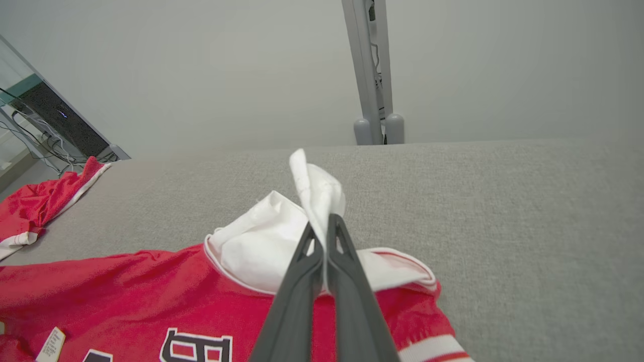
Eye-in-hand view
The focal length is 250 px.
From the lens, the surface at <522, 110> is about 45.0 centimetres away.
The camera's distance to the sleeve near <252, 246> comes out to 13.1 centimetres.
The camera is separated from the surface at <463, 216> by 21.0 centimetres.
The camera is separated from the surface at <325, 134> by 61.5 centimetres.
